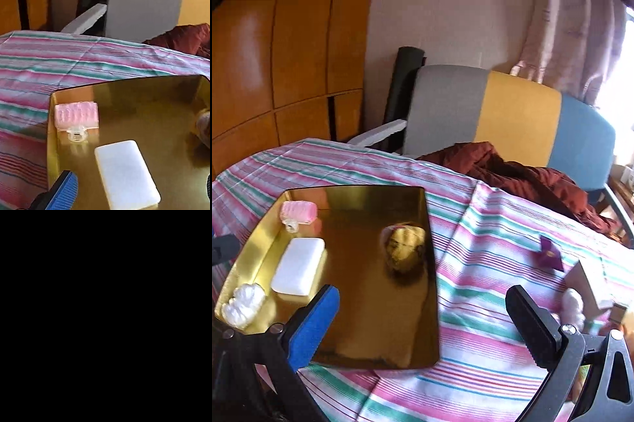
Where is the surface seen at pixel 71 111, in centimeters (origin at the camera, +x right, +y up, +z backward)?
(-5.2, -0.9, -30.7)

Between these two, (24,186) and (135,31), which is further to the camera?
(135,31)

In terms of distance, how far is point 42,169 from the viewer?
26.8cm

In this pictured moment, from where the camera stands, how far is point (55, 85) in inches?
16.45

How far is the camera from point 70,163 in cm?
27.3

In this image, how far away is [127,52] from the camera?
516mm

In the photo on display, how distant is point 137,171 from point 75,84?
9.41 inches

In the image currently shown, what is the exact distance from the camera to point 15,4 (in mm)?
964

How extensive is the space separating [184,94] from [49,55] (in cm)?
36.3

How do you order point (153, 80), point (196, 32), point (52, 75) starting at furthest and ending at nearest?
point (196, 32) → point (52, 75) → point (153, 80)

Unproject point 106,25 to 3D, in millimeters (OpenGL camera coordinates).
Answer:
(-5, 434, -1046)

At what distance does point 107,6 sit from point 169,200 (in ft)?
3.310

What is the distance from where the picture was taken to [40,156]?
285 millimetres

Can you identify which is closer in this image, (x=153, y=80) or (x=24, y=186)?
(x=24, y=186)

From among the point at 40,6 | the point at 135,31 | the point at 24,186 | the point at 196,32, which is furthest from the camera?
the point at 40,6

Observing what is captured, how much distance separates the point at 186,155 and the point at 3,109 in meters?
0.344

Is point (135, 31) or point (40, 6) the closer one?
point (135, 31)

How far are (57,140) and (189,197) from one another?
207 mm

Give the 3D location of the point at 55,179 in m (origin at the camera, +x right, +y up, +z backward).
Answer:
(-0.061, -0.086, -0.225)

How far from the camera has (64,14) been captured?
1.349 metres

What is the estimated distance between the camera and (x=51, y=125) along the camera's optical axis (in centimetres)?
27.5

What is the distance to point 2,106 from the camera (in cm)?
37.3

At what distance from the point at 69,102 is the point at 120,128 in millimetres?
93
